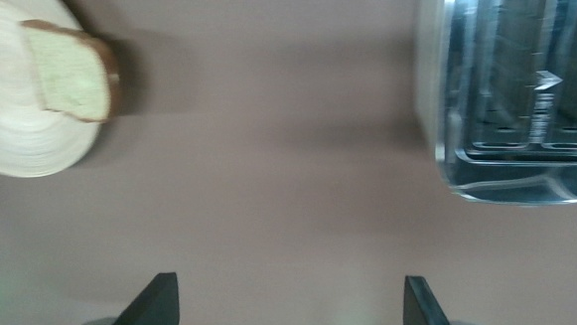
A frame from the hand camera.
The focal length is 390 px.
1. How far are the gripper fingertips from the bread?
about 0.439 m
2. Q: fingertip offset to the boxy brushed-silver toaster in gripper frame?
right by 0.170 m, up by 0.095 m and forward by 0.138 m
